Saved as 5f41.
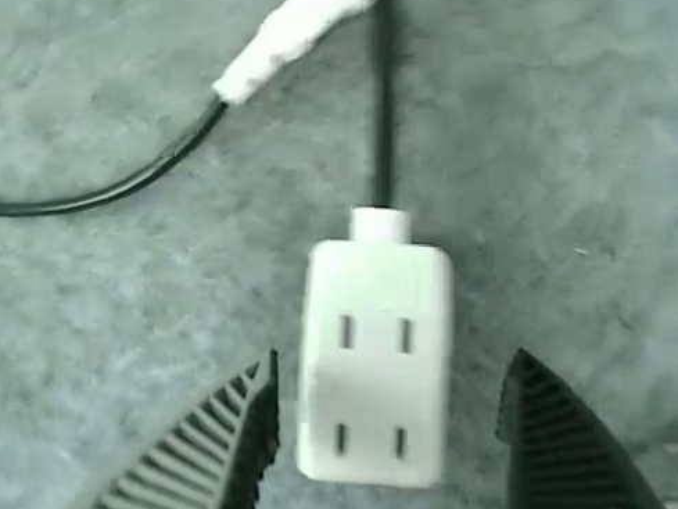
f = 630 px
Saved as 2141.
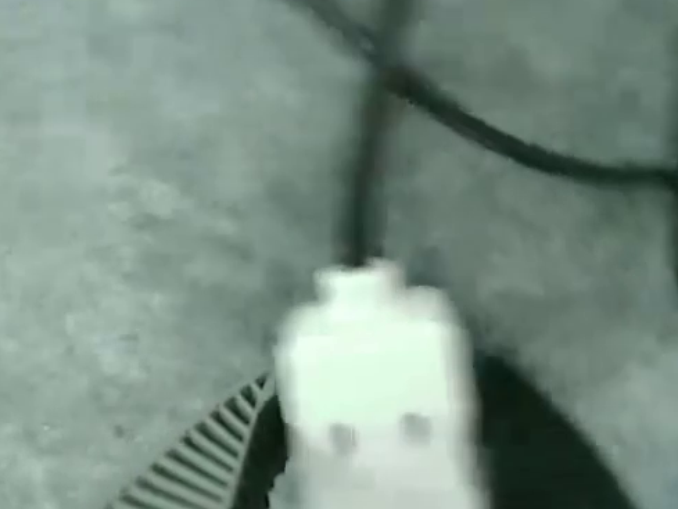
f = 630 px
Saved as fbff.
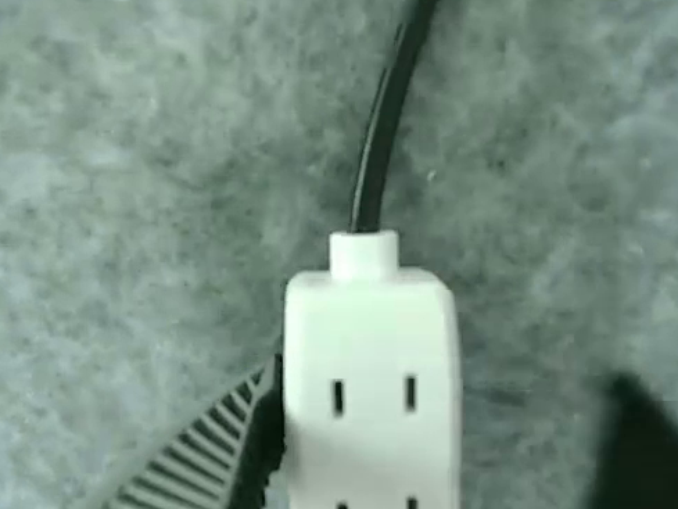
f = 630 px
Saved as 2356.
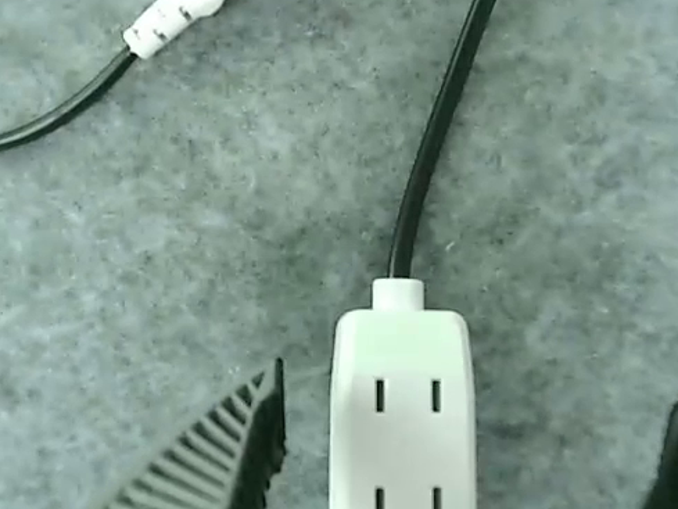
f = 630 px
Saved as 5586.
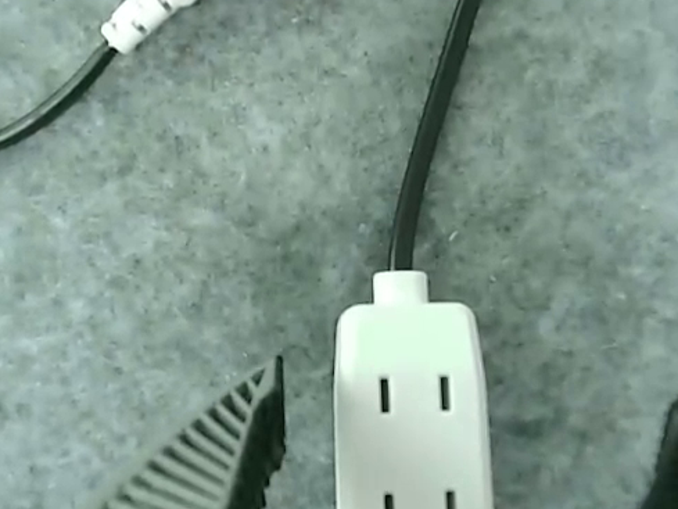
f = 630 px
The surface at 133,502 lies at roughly 83 mm from the camera.
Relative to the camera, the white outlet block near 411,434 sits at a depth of 109 mm.
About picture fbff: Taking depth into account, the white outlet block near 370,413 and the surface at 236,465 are 22 mm apart.
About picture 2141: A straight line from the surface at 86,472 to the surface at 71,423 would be 13 mm long.
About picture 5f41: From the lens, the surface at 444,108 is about 125 mm away.
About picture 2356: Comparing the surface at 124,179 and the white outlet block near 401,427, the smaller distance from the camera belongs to the white outlet block near 401,427.
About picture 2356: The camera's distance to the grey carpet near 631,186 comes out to 147 mm.
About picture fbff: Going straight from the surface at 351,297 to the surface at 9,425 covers 76 mm.
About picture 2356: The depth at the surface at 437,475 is 120 mm.
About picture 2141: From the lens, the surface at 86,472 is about 142 mm away.
